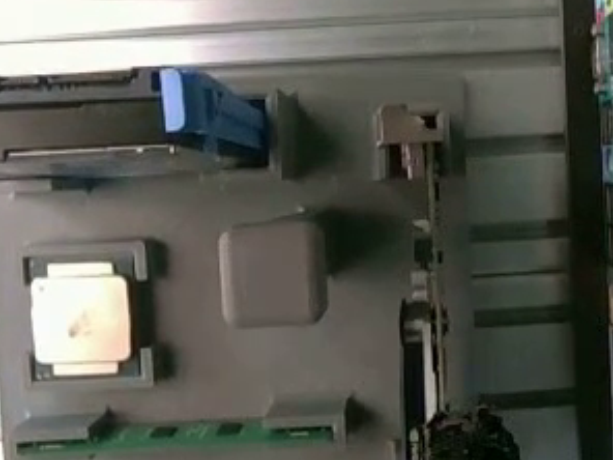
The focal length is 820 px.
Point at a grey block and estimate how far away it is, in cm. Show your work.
Pixel: (272, 262)
Edges: (270, 222), (277, 325)
Size in the image = √((277 − 270)² + (325 − 222)²) = 103 px
Physical size ≈ 3.0 cm
Distance from the camera = focal length × physical size / size in the image = 820 × 3.0 / 103 = 23.9 cm
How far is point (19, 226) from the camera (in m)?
0.37
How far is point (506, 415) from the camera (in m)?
0.38
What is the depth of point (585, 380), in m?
0.37
